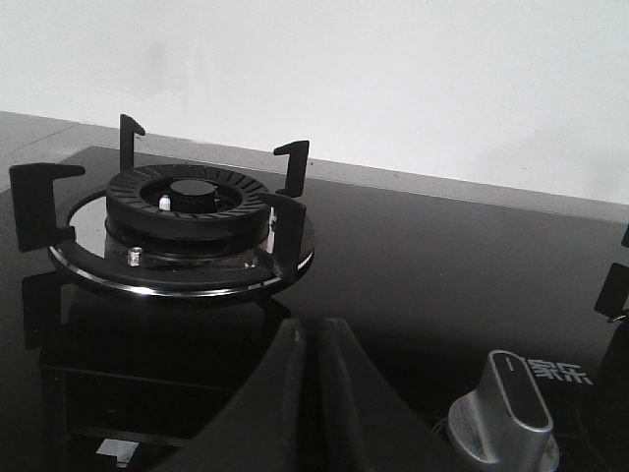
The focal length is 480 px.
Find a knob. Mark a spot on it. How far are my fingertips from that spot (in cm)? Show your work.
Where the fingertips would meet: at (313, 354), depth ~ 11.6 cm
Knob: at (506, 403), depth ~ 17.7 cm
Forward = object depth - fingertip depth = 17.7 - 11.6 = 6.1 cm
Right of the fingertips ~ 7.0 cm
Down from the fingertips ~ 3.5 cm
Distance = sqrt(forward**2 + right**2 + down**2) = sqrt(6.1**2 + 7.0**2 + 3.5**2) = 9.9 cm
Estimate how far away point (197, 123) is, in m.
0.59
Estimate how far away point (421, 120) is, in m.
0.58
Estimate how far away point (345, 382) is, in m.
0.08
